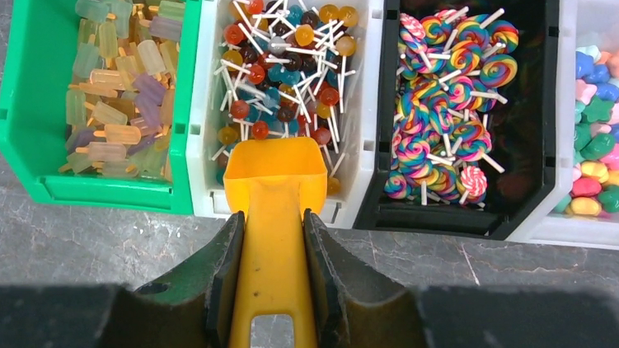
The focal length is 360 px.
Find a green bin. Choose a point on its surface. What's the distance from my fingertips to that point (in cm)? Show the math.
Where the fingertips would meet: at (275, 220), depth: about 15.0 cm
Green bin: at (41, 49), depth: about 24.2 cm
Forward = object depth - fingertip depth = 24.2 - 15.0 = 9.2 cm
Right of the fingertips: about -16.2 cm
Down from the fingertips: about -10.7 cm
Distance = sqrt(forward^2 + right^2 + down^2) = sqrt(9.2^2 + (-16.2)^2 + (-10.7)^2) = 21.5 cm
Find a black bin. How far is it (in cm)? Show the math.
Location: (522, 119)
Edges: (379, 100), (554, 113)
Size in the image = sqrt((554 - 379)^2 + (113 - 100)^2) = 175 px
Physical size: about 11.9 cm
Distance = focal length * physical size / size in the image = 360 * 11.9 / 175 = 24.5 cm
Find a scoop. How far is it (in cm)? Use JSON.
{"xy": [264, 190], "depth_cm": 16.5}
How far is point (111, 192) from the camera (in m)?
0.256
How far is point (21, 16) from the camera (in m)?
0.227
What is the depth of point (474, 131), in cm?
26.8
